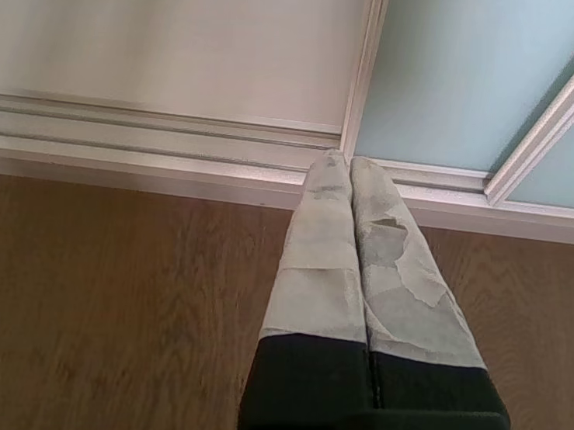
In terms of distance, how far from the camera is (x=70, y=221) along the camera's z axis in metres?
0.75

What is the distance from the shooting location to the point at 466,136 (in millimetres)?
612

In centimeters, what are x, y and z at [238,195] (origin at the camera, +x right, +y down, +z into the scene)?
(-7.2, -2.9, 75.1)

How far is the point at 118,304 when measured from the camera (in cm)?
70.6

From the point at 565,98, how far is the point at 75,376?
0.67 m

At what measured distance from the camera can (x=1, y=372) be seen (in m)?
0.67

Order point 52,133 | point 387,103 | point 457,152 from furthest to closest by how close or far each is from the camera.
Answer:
point 52,133 → point 457,152 → point 387,103

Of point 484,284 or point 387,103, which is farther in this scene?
point 484,284

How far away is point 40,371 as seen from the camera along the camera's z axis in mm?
671

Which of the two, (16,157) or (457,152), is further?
(16,157)

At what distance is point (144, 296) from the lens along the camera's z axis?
71.0 cm

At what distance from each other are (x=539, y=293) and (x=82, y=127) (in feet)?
2.31

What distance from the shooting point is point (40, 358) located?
26.67 inches

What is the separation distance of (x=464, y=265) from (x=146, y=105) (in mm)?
523

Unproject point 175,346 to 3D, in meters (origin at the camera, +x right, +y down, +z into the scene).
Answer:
(-0.150, 0.176, 0.684)

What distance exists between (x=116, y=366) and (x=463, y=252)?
0.51 m

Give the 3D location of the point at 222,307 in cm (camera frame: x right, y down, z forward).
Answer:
(-8.9, 12.8, 70.4)

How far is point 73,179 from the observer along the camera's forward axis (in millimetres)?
769

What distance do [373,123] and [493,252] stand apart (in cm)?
28.5

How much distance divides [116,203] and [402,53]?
1.578 ft

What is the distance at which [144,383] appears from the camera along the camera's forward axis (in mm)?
666

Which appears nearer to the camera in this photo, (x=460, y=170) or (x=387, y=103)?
(x=387, y=103)

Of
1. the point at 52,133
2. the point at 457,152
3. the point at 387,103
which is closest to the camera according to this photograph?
the point at 387,103
